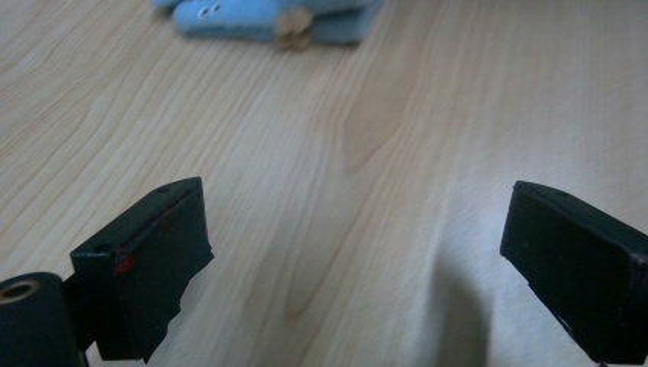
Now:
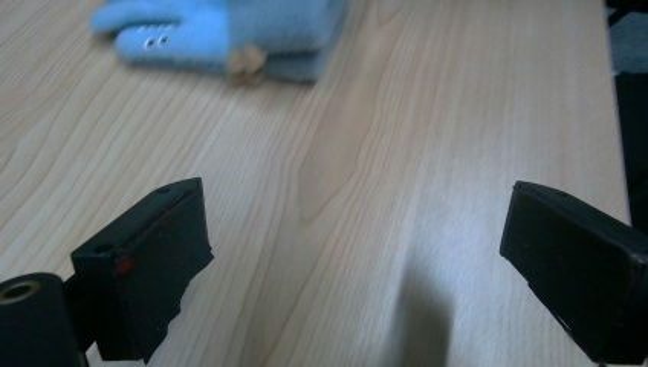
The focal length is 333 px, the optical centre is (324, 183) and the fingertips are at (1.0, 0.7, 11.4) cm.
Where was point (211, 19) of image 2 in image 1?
out of view
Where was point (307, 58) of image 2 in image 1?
[352, 17]
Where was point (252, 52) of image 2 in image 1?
[299, 13]
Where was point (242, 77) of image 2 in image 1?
[289, 40]
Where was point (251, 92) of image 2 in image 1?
[297, 56]
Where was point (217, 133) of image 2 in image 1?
[265, 93]
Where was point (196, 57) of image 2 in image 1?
[246, 22]
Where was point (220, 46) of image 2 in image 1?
[269, 10]
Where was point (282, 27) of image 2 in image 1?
out of view
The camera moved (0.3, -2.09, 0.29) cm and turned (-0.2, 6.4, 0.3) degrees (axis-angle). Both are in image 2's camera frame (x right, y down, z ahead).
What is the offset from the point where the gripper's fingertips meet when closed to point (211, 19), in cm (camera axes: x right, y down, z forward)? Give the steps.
Match in image 1: out of view, so can't triangulate
Estimated depth: about 15.5 cm
Right of the camera = (x - centre x) * depth / focal length = (211 - 324) * 15.5 / 333 = -5.3 cm
Down from the camera = (y - centre y) * depth / focal length = (19 - 183) * 15.5 / 333 = -7.6 cm
Offset = (right, down, depth) - fingertips = (-5.3, -7.6, 15.5) - (1.0, 0.7, 11.4) = (-6.3, -8.3, 4.1) cm
Between the fingers? no
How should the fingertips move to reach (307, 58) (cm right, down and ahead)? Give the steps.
Match in image 1: (352, 17)
Lens distortion: small
With the camera's turn undone = (352, 17) rotated by (0.2, -6.4, -0.3) degrees = (314, 16)
Shift in y = 16 - 58 = -42 px
Pixels from centre = 16 - 183 = -167 px
Depth = (focal length * move down - pixels from centre * move ahead) / shift = (333 * (-2.09) - (-167) * 0.29) / (-42) = (-695.97 - (-48.43)) / (-42) = -647.54 / (-42) = 15.4 cm
Right of the camera = (x - centre x) * depth / focal length = (307 - 324) * 15.4 / 333 = -0.8 cm
Down from the camera = (y - centre y) * depth / focal length = (58 - 183) * 15.4 / 333 = -5.8 cm
Offset = (right, down, depth) - fingertips = (-0.8, -5.8, 15.4) - (1.0, 0.7, 11.4) = (-1.8, -6.5, 4.0) cm
Between the fingers? no
